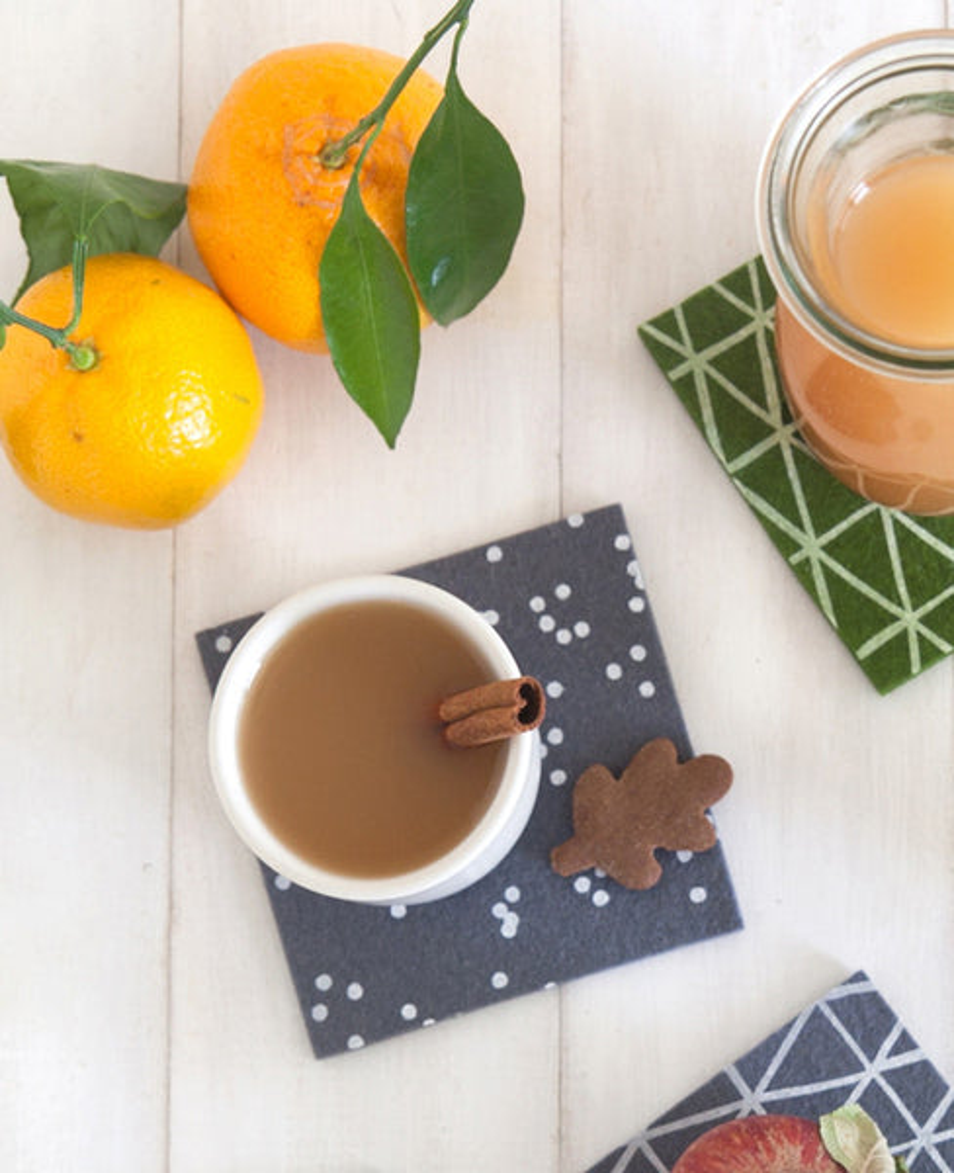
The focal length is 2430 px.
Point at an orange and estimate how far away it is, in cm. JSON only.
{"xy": [290, 182], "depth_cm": 55.2}
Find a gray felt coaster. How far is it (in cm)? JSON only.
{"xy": [522, 898], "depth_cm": 60.1}
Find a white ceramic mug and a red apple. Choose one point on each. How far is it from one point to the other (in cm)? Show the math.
White ceramic mug: pixel (452, 861), depth ≈ 55.7 cm
Red apple: pixel (759, 1148), depth ≈ 56.1 cm
Difference across the image ≈ 9.7 cm
Depth difference = 56.1 - 55.7 = 0.4 cm
Total distance = sqrt(difference across the image^2 + depth difference^2) = sqrt(9.7^2 + 0.4^2) = 9.7 cm
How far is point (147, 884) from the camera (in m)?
0.612
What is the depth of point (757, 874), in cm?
60.1
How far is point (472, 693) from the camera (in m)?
0.558
